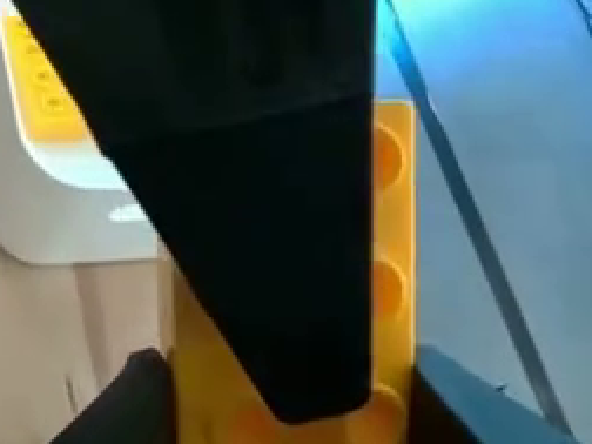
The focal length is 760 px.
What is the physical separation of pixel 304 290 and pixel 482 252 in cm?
196.3

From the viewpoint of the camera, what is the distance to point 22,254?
1.107 ft

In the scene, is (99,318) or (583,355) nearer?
(99,318)

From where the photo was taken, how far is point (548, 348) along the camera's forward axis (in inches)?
76.58

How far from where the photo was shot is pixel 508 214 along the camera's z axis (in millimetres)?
2133

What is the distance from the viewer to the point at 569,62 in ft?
9.073

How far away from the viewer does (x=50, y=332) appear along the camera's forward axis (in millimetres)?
333

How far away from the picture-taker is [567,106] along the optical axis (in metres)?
2.605

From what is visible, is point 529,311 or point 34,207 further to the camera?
point 529,311

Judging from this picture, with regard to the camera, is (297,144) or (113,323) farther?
(113,323)

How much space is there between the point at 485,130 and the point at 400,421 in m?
2.258

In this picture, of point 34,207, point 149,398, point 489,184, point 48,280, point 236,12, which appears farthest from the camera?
point 489,184

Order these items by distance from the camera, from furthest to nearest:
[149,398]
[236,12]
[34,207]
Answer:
[34,207], [149,398], [236,12]

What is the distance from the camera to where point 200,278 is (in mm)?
78

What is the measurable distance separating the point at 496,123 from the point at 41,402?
7.075 ft

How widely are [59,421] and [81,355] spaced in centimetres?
3.3

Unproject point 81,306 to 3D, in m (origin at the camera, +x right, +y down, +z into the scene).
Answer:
(-0.101, 0.040, 0.349)

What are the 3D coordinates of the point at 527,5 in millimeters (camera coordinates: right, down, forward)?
(797, -753, 2802)

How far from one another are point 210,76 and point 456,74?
2364 millimetres

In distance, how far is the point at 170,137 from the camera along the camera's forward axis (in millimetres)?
69

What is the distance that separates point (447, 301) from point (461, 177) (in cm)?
41.9

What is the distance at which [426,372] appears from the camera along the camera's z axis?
0.096 metres

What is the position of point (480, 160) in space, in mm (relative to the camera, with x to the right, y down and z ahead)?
(500, -166, 2185)
